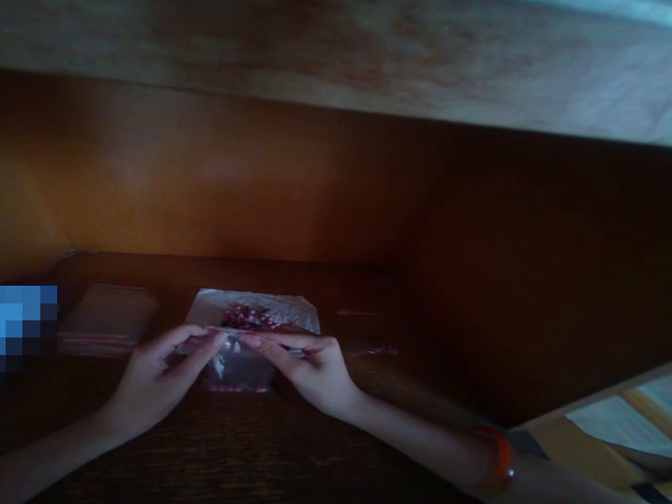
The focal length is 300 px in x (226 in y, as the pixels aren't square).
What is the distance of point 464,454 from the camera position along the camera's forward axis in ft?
0.795

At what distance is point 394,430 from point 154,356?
0.215 metres

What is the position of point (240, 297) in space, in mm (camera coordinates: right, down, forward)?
(-139, 88, 411)

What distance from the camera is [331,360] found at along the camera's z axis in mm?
253

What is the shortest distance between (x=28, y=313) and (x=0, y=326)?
28mm

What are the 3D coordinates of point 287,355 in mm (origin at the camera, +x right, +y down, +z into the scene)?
(-42, 118, 243)

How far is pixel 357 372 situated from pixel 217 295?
0.759 ft

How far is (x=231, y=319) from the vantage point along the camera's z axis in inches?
14.12

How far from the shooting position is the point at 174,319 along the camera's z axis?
341 millimetres

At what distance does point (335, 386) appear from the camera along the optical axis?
24.4cm

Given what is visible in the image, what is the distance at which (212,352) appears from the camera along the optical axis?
230mm

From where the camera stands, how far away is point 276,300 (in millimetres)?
421

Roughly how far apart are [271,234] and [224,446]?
0.363m

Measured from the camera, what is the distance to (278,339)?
0.253m

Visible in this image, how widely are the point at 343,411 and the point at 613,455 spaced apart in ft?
1.348

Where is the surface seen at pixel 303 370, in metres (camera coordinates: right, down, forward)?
(-0.028, 0.133, 0.238)

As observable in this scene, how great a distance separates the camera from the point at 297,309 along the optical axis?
1.354 ft
